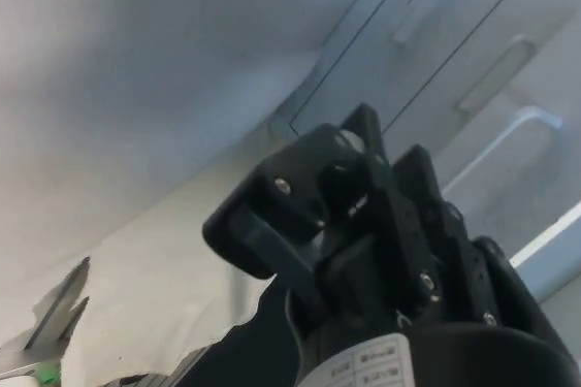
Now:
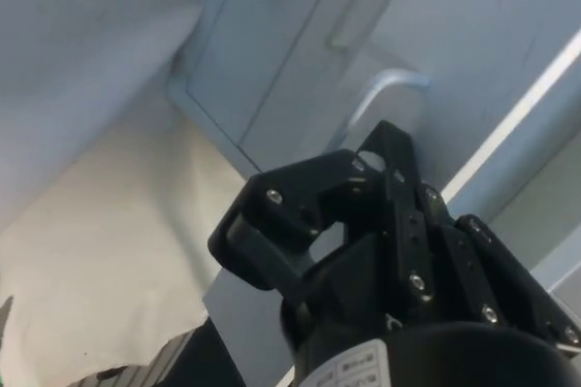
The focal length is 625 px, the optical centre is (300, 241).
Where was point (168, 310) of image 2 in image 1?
[199, 323]
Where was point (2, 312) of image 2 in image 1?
[75, 311]
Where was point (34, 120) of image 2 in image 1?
[164, 140]
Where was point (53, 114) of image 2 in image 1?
[180, 136]
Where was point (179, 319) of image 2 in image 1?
[204, 333]
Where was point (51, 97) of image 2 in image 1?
[183, 121]
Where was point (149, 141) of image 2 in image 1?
[240, 167]
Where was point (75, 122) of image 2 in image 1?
[196, 145]
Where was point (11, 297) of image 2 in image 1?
[87, 298]
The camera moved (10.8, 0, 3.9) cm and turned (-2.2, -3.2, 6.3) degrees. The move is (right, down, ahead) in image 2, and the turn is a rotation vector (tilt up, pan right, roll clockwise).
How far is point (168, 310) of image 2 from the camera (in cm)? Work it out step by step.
Same point in image 1: (199, 323)
Lens distortion: small
With the camera's turn undone = (199, 323) rotated by (2.2, 3.2, -6.3) degrees = (243, 307)
Shift in x = 243 - 168 = 75 px
Pixels from centre = 243 - 300 = -57 px
Depth = (focal length * move right - pixels from centre * move ahead) / shift = (625 * 10.8 - (-57) * 3.9) / 75 = (6750 - (-222.3)) / 75 = 6972.3 / 75 = 93.0 cm
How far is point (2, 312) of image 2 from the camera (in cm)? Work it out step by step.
Same point in image 1: (75, 311)
Lens distortion: small
With the camera's turn undone = (75, 311) rotated by (2.2, 3.2, -6.3) degrees = (122, 308)
Shift in x = 122 - 2 = 120 px
Pixels from centre = 122 - 300 = -178 px
Depth = (focal length * move right - pixels from centre * move ahead) / shift = (625 * 10.8 - (-178) * 3.9) / 120 = (6750 - (-694.2)) / 120 = 7444.2 / 120 = 62.0 cm
